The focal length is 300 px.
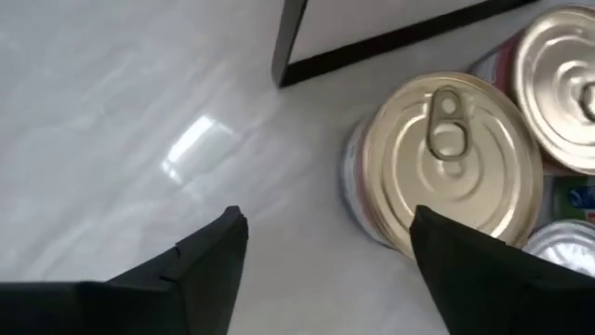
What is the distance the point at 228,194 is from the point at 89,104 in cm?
7.8

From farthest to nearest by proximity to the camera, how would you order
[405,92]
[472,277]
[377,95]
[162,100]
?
[377,95] > [162,100] > [405,92] > [472,277]

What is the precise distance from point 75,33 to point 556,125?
23.3 cm

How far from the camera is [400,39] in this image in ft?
0.583

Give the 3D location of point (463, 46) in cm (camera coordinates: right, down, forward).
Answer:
(10.2, -7.7, 18.6)

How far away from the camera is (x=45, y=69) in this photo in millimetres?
138

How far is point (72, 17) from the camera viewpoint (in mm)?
142

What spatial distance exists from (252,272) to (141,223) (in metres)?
0.059

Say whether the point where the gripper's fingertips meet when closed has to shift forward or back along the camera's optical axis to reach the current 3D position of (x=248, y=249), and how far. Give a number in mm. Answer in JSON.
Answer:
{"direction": "forward", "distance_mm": 44}

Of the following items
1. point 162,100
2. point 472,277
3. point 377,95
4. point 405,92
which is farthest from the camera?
point 377,95

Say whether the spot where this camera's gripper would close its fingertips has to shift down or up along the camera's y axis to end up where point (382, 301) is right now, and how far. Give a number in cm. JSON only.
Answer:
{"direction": "down", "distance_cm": 5.3}

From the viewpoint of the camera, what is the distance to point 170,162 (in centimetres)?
14.9

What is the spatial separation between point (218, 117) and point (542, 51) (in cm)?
16.2

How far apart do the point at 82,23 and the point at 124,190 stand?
0.082 m

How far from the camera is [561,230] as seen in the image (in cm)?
13.8

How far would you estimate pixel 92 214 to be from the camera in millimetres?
140

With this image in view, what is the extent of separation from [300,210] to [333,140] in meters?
0.042

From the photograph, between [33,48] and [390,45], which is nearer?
[33,48]

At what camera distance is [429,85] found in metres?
0.131

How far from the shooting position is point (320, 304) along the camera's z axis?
6.25 inches

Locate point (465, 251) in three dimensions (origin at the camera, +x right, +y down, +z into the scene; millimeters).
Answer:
(41, 20, 75)

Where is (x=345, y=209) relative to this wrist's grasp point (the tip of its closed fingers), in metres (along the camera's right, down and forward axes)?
(0.015, 0.002, 0.056)

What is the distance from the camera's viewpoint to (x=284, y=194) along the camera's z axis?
0.158 m

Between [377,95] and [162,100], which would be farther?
[377,95]

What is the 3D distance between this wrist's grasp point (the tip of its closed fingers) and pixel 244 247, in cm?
3.1

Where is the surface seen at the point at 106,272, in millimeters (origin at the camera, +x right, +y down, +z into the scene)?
(-91, 47, 140)

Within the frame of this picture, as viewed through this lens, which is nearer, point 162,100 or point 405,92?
point 405,92
